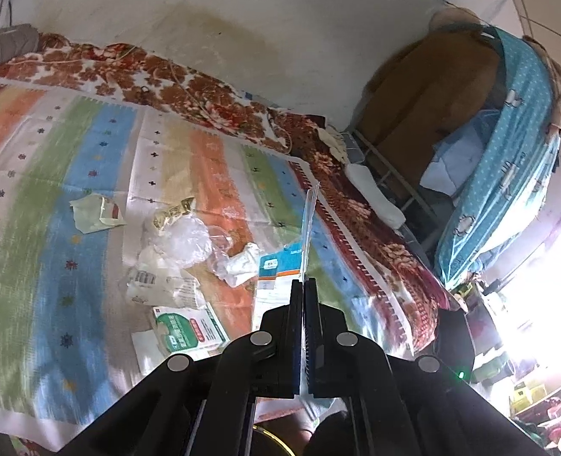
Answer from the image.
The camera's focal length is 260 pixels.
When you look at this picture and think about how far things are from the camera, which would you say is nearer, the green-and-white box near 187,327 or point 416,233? the green-and-white box near 187,327
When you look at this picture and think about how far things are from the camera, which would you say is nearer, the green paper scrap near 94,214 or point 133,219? the green paper scrap near 94,214
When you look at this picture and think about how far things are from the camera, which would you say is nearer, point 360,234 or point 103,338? point 103,338
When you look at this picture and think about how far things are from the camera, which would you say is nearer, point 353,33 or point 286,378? point 286,378
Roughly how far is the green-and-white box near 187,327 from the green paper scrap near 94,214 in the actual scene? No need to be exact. 23 cm
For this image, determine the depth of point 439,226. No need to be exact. 98 cm
